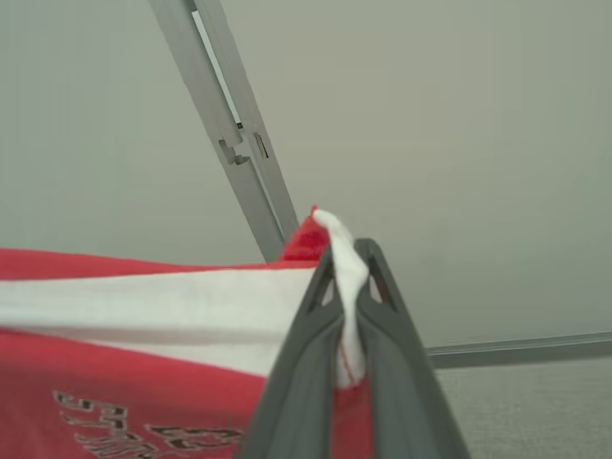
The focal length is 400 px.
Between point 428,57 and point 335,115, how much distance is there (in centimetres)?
12.5

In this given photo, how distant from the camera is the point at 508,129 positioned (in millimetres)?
463

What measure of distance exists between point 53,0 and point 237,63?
22.8 centimetres

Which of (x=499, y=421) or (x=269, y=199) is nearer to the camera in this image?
(x=499, y=421)

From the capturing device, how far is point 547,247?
532 mm

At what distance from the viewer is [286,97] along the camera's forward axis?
1.613 ft

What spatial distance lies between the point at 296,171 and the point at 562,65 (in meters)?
0.335

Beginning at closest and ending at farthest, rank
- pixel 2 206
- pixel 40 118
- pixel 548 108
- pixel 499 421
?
pixel 499 421, pixel 548 108, pixel 40 118, pixel 2 206

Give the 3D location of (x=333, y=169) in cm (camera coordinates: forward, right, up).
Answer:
(52.8, 3.7, 7.9)

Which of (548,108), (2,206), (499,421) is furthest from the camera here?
(2,206)

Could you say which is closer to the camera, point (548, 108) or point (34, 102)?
point (548, 108)

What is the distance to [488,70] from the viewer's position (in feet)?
1.426

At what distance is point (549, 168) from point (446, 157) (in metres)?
0.128

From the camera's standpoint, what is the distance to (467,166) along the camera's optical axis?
49.5 cm

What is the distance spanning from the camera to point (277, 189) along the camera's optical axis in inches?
22.05

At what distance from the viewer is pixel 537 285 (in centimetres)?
56.7

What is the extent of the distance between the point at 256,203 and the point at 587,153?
43.0 centimetres

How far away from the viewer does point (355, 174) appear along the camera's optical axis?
526 millimetres

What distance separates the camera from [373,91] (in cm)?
46.8

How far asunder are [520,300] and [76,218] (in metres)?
0.683

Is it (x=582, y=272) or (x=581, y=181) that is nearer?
(x=581, y=181)

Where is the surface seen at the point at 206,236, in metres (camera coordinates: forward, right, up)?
(0.622, -0.148, -0.010)

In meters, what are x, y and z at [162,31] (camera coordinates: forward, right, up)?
(0.480, -0.168, 0.233)
